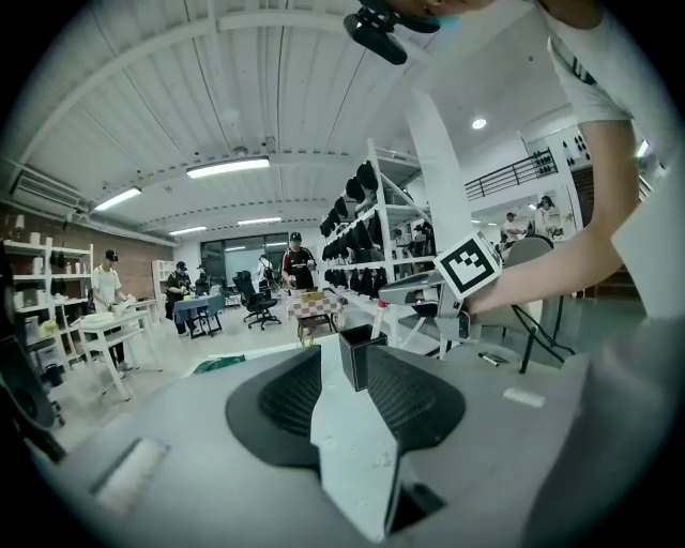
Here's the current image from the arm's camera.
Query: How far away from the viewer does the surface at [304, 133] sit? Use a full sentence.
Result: The surface at [304, 133] sits 176.1 cm from the camera.
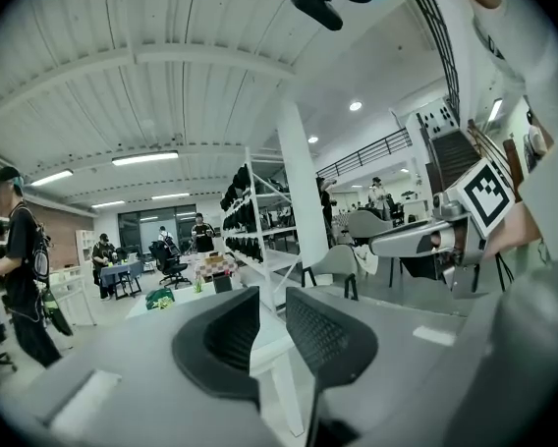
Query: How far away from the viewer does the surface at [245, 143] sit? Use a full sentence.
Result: The surface at [245, 143] sits 283.8 cm from the camera.
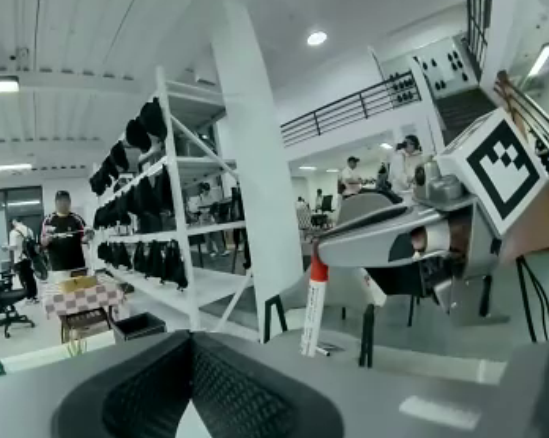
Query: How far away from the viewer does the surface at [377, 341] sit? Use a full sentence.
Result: The surface at [377, 341] sits 130.9 cm from the camera.
